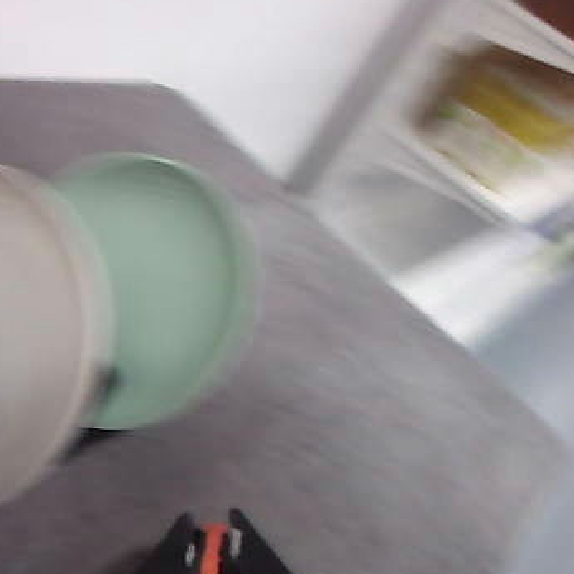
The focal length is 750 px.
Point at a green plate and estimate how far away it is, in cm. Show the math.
Position in the image: (162, 227)
Edges: (145, 156), (180, 408)
Apparent size = √((180 - 145)² + (408 - 156)²) = 254 px
Physical size ≈ 19.0 cm
Depth = focal length · physical size / apparent size = 750 · 19.0 / 254 = 56.1 cm
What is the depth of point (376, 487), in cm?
70.2
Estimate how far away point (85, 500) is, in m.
0.54
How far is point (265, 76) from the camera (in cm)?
137.6
